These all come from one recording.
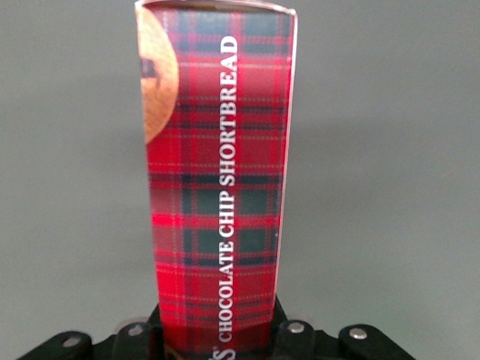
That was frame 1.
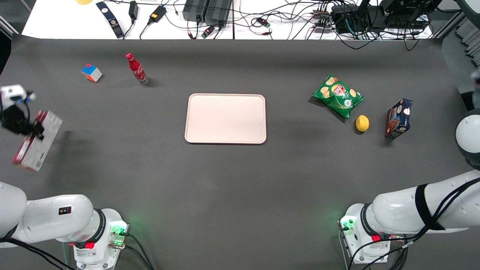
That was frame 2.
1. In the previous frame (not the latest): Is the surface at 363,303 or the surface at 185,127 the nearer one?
the surface at 185,127
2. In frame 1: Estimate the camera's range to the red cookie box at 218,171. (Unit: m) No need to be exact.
roughly 0.11 m
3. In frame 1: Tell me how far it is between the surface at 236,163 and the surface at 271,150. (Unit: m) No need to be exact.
roughly 0.01 m
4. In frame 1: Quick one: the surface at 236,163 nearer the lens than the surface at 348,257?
yes
